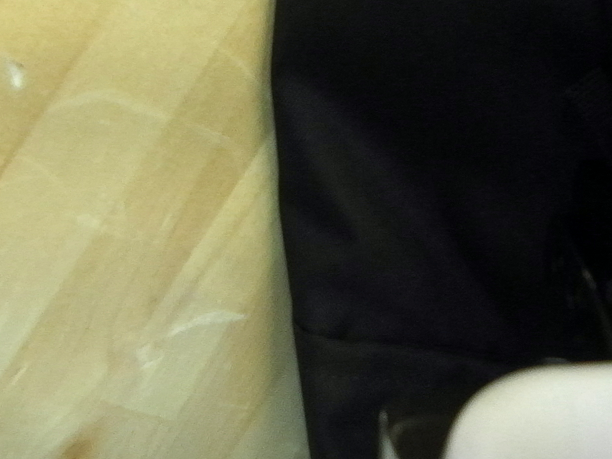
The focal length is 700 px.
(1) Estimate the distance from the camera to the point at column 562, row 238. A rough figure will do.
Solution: roughly 15 cm
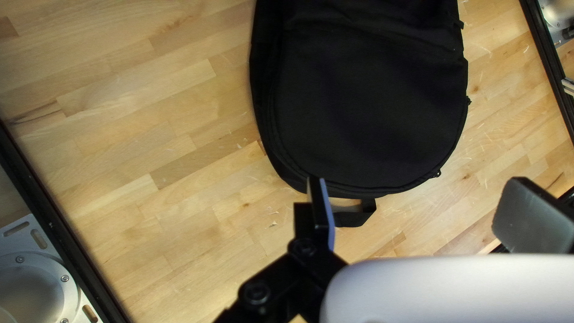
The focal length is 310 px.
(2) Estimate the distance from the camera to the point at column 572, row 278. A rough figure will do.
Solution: roughly 7 cm
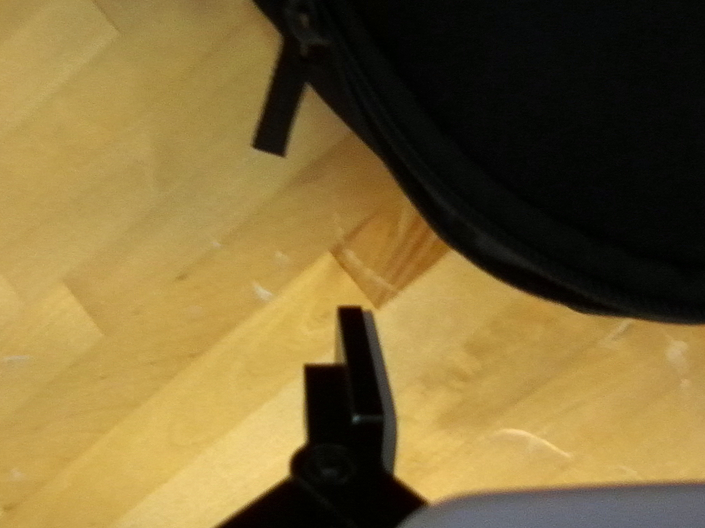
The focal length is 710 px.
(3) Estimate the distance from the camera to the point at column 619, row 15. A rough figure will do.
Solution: roughly 16 cm
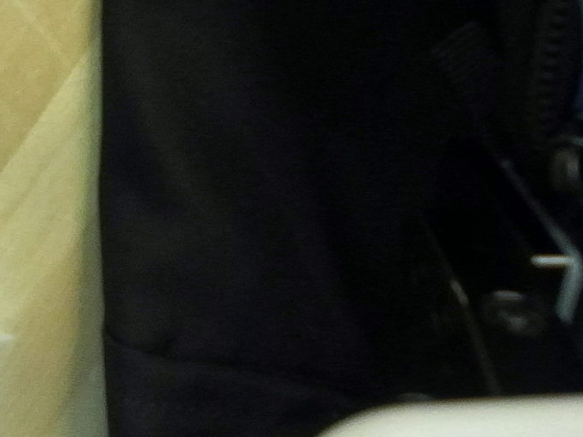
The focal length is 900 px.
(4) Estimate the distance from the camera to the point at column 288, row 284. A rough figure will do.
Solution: roughly 22 cm
